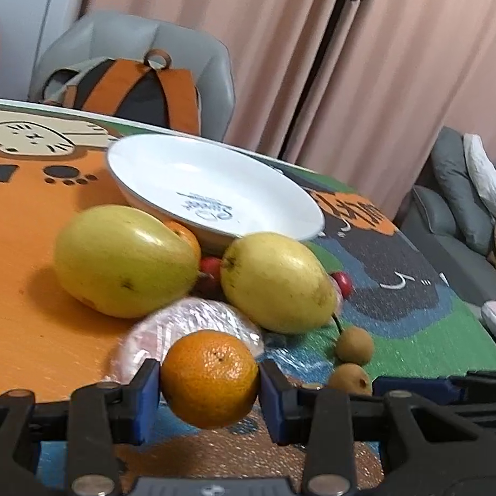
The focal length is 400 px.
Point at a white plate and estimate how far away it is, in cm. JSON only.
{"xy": [207, 186], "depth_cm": 41.6}
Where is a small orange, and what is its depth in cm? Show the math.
Location: (210, 381)
Edges: (209, 330), (209, 428)
Apparent size = 428 - 330 = 98 px
True size: about 3.4 cm
Depth = focal length * true size / apparent size = 400 * 3.4 / 98 = 13.9 cm
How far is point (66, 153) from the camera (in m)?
0.406
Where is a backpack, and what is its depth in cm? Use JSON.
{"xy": [144, 91], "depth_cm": 79.0}
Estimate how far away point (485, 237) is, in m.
1.753
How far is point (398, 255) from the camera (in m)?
0.473
